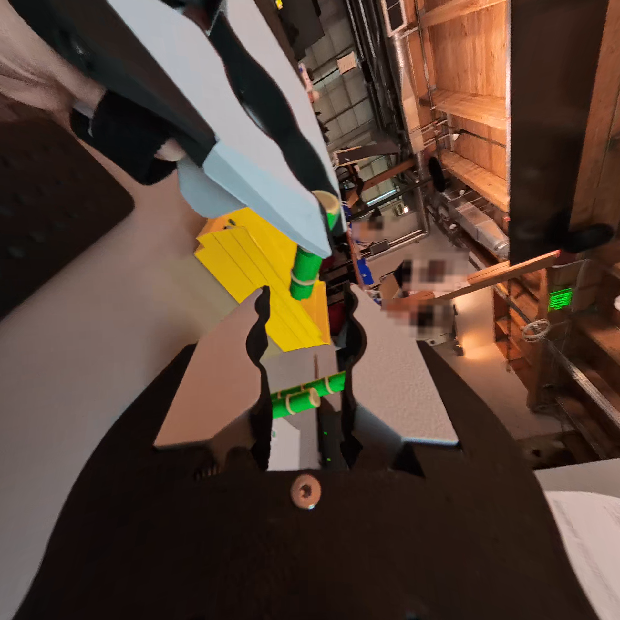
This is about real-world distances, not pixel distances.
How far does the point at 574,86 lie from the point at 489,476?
11.134 ft

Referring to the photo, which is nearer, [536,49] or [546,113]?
[536,49]

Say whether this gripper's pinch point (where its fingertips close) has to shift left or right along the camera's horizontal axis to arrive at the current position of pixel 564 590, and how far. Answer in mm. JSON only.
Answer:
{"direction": "right", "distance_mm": 43}

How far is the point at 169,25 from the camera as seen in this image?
77 millimetres

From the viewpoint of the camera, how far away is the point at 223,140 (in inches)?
3.31

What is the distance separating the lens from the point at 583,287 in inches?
135.42

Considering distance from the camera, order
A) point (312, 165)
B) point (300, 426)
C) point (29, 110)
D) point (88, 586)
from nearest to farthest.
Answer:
point (88, 586) < point (312, 165) < point (29, 110) < point (300, 426)

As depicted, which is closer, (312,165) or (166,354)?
(312,165)

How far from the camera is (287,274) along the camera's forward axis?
2.101 feet

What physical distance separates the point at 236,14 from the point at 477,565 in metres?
0.17

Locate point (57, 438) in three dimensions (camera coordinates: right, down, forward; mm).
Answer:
(-178, 91, 184)

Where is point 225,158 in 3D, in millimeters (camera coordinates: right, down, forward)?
(-28, -51, 87)

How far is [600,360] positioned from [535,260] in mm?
2334

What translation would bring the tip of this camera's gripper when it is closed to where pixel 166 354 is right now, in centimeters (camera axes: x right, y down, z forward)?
(-15.8, 6.3, 13.6)

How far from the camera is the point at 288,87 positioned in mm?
110

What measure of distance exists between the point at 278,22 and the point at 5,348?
0.829 ft

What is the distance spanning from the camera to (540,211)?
8.960ft

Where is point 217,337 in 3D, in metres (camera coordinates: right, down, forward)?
(-0.034, 0.010, 0.095)

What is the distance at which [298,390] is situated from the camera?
250 mm

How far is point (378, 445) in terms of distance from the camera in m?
0.07

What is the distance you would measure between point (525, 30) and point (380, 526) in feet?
10.17

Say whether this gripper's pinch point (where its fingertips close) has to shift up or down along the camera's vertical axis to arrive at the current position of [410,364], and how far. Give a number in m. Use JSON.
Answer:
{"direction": "down", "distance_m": 0.031}

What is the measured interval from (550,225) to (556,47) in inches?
63.04

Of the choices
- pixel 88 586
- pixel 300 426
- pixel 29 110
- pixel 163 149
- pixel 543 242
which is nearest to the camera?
pixel 88 586

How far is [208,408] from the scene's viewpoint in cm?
7.0

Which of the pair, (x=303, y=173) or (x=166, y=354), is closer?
(x=303, y=173)

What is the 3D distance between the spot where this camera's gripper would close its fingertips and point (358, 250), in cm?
381.4
